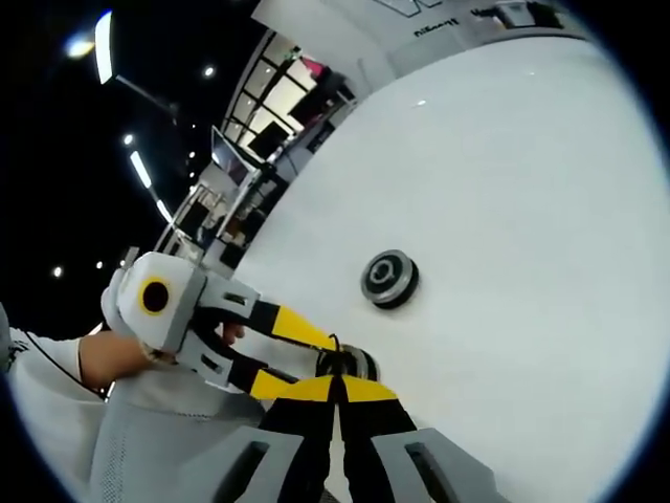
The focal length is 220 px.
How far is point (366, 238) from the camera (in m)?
0.227
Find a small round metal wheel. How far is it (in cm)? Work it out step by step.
Pixel: (389, 280)
Edges: (370, 300), (411, 259)
Apparent span = √((411 - 370)² + (300 - 259)²) = 58 px
Physical span ≈ 4.0 cm
Depth = focal length · physical span / apparent span = 220 · 4.0 / 58 = 15.2 cm
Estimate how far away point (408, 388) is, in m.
0.113
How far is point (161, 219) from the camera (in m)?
3.616
